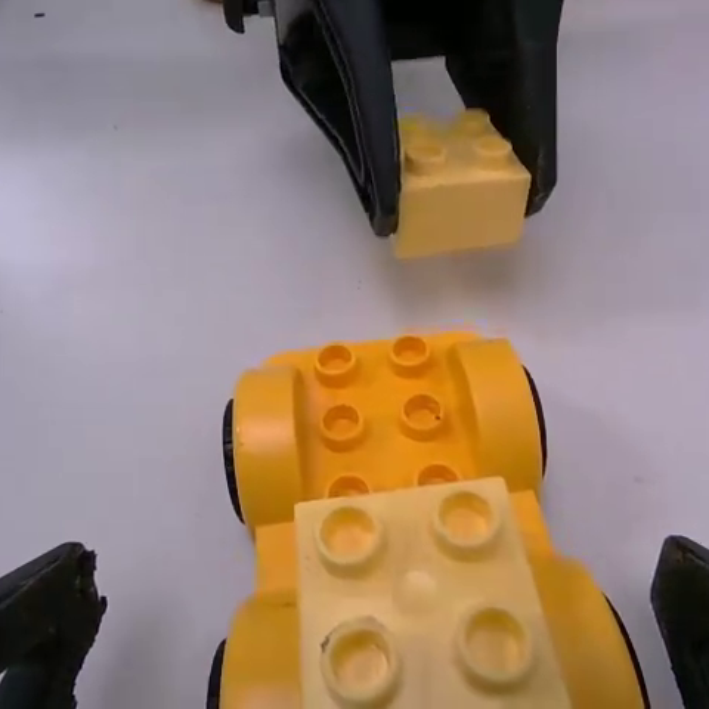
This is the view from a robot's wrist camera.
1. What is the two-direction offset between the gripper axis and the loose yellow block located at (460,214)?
right: 0.020 m, up: 0.044 m
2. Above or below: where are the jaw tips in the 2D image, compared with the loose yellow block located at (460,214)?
below
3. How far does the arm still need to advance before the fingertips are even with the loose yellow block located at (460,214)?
0.069 m
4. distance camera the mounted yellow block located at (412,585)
0.076 m
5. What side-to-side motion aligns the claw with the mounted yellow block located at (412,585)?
right: 0.005 m
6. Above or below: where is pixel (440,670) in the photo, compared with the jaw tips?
below
